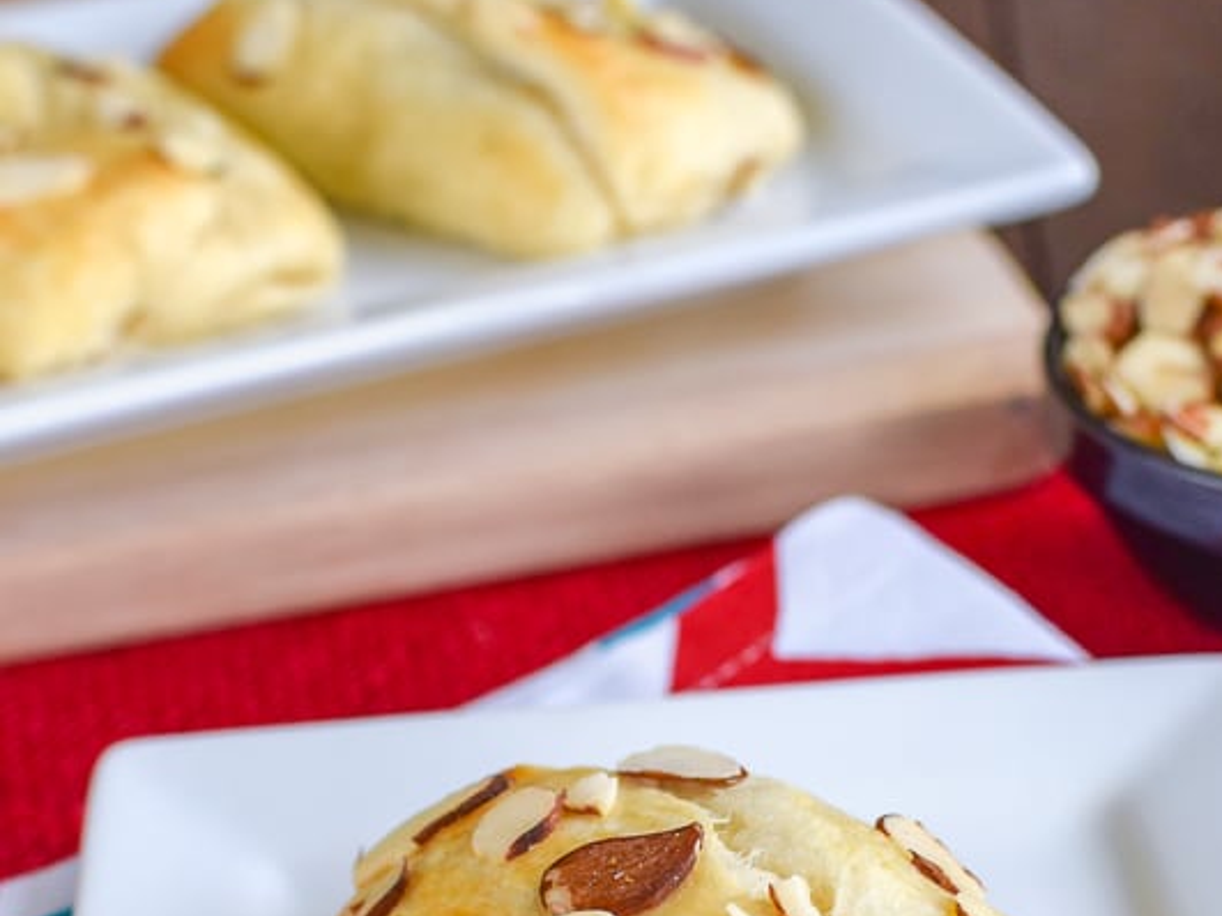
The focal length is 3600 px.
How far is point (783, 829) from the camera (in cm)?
40.9
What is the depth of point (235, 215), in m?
0.576
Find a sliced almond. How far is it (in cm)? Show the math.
Pixel: (622, 871)
Endpoints: (541, 896), (700, 848)
Size in the image = sqrt((700 - 541)**2 + (896 - 848)**2) = 166 px
Actual size ~ 1.8 cm
Depth = focal length * actual size / size in the image = 3600 * 1.8 / 166 = 39.0 cm
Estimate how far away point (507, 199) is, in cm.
59.5
